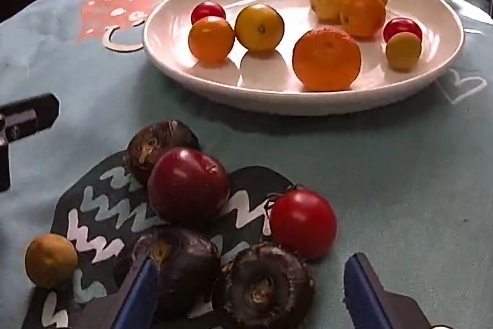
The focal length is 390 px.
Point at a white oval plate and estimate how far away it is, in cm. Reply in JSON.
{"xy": [270, 72], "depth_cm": 27.3}
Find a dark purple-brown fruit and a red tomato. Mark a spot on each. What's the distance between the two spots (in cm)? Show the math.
Dark purple-brown fruit: at (264, 294), depth: about 14.6 cm
Red tomato: at (302, 217), depth: about 16.3 cm
Offset across the image: about 3.2 cm
Depth offset = 16.3 - 14.6 = 1.7 cm
Distance = sqrt(offset across the image^2 + depth offset^2) = sqrt(3.2^2 + 1.7^2) = 3.6 cm
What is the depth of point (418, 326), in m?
0.080
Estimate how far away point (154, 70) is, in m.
0.299
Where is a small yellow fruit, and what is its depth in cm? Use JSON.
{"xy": [51, 257], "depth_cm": 16.5}
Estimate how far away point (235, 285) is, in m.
0.150
